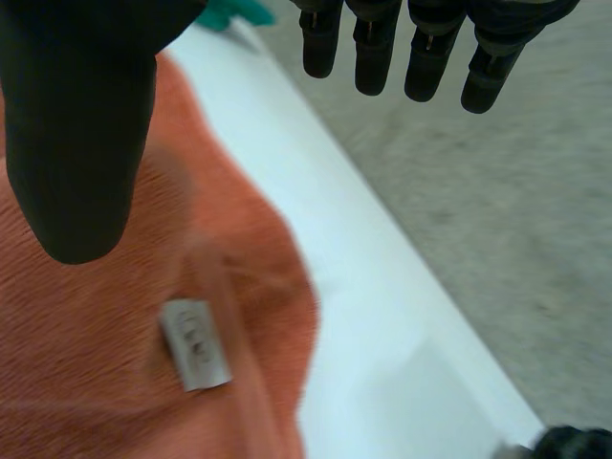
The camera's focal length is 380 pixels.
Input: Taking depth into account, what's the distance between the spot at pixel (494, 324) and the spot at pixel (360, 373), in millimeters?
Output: 385 millimeters
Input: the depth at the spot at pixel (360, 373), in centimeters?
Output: 33.3 centimeters
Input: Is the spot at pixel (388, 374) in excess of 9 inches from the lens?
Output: Yes
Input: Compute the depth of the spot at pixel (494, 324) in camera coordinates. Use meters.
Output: 0.611 meters
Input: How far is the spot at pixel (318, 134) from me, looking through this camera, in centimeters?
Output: 68.0 centimeters
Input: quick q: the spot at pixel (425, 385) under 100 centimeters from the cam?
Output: Yes
